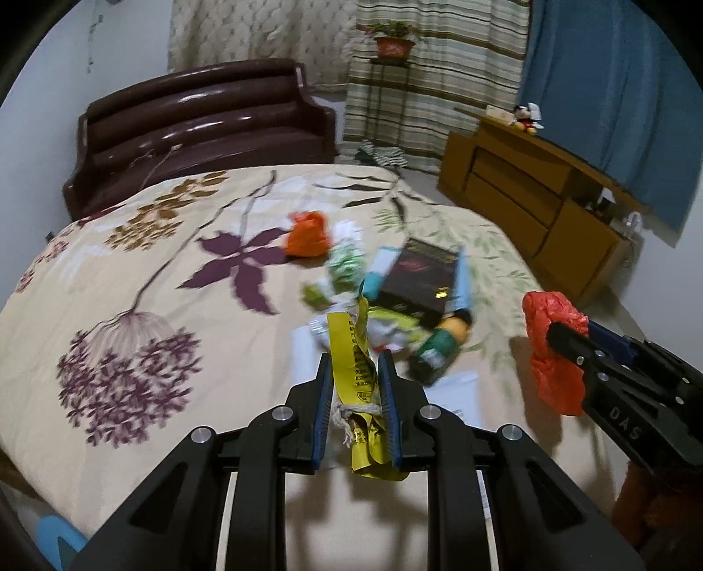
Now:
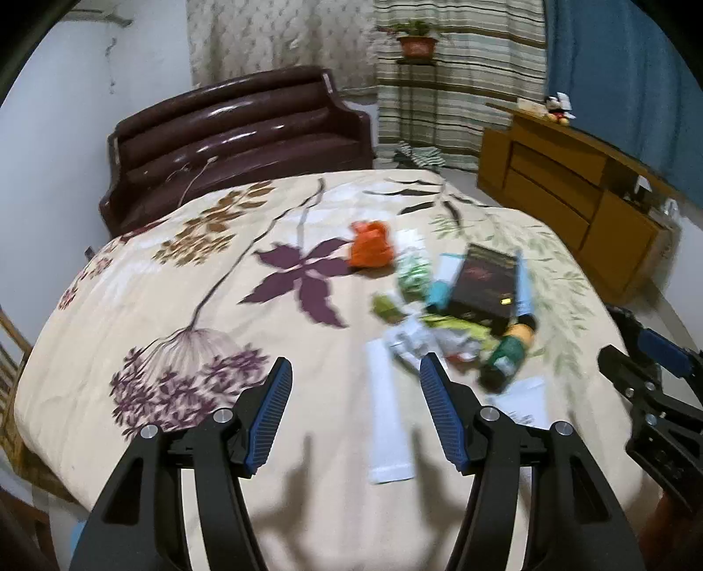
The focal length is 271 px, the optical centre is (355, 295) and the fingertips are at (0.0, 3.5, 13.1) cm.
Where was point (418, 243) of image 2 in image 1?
[355, 234]
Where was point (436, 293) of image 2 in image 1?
[368, 284]
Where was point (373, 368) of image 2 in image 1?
[297, 355]
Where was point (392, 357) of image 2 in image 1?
[316, 345]
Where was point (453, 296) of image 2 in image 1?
[384, 287]
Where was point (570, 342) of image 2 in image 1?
[509, 339]
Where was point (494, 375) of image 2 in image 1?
[421, 368]
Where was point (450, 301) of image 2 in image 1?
[381, 292]
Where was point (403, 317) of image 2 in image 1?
[329, 305]
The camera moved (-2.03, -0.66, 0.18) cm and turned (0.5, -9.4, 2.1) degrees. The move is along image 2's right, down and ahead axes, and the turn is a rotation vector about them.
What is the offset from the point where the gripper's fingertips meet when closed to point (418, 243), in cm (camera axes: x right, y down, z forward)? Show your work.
Same point in image 1: (355, 234)
Lens distortion: too large to triangulate
Depth ≈ 25.2 cm
Right of the camera ≈ 6.0 cm
Down from the camera ≈ -5.0 cm
Offset = (right, down, depth) - fingertips = (6.0, -5.0, 25.2) - (0.0, 3.5, 13.1) = (6.0, -8.5, 12.1) cm
Between the fingers? no
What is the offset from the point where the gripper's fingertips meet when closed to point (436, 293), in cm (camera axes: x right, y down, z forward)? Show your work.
Same point in image 1: (368, 284)
Lens distortion: too large to triangulate
Depth ≈ 20.8 cm
Right of the camera ≈ 6.4 cm
Down from the camera ≈ -0.1 cm
Offset = (right, down, depth) - fingertips = (6.4, -0.1, 20.8) - (0.0, 3.5, 13.1) = (6.4, -3.6, 7.7) cm
Between the fingers? no
